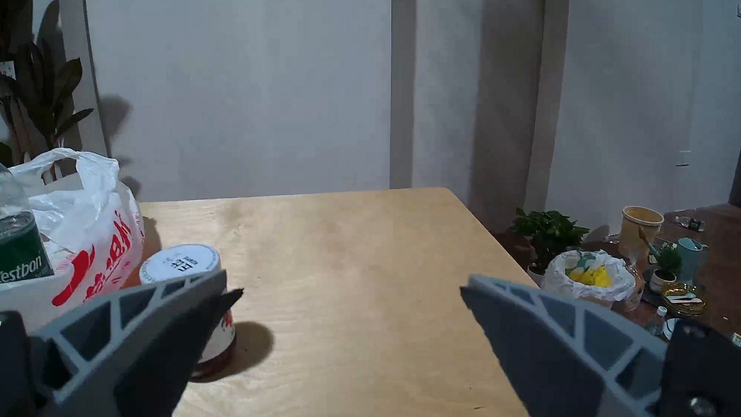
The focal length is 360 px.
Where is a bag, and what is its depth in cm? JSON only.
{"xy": [621, 287], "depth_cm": 107.4}
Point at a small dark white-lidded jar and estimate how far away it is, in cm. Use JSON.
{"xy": [180, 261], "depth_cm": 25.1}
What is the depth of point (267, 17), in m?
1.345
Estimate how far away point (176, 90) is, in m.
1.565
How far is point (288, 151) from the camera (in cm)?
151.9
